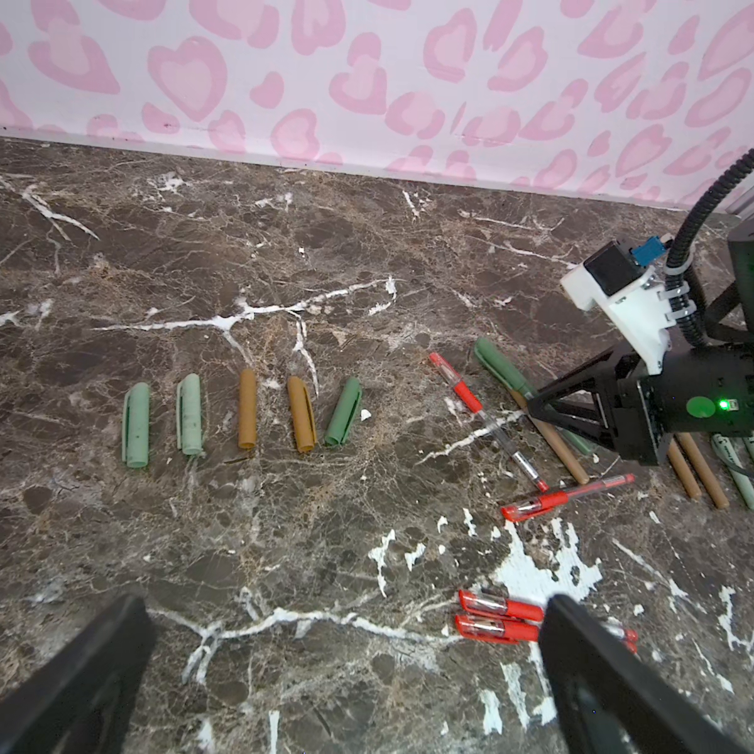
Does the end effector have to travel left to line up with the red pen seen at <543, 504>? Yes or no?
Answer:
no
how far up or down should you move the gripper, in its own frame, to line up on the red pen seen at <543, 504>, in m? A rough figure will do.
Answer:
down 0.16 meters
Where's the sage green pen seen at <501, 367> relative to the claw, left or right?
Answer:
right
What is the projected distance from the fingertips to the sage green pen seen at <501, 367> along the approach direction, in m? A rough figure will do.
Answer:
0.31 meters
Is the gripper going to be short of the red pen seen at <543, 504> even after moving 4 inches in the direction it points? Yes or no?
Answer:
yes
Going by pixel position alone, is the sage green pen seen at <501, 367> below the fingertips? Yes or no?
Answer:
no
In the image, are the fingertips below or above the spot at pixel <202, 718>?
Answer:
above
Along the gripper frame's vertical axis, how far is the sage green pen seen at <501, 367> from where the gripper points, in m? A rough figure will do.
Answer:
down 0.09 meters
